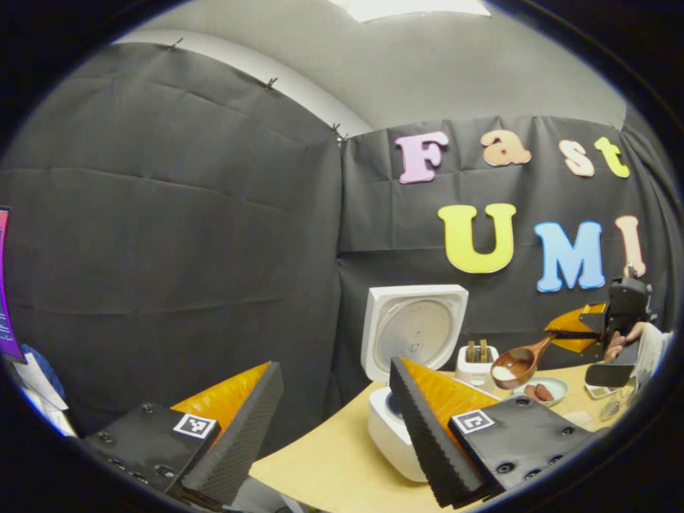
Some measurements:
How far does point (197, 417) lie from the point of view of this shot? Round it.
About 0.06 m.

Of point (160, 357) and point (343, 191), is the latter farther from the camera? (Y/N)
Y.

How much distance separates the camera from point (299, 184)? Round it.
About 1.08 m.

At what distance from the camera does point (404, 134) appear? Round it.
About 1.22 m.

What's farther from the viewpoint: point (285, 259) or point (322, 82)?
Point (322, 82).

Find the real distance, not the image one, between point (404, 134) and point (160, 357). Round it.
About 1.67 m.

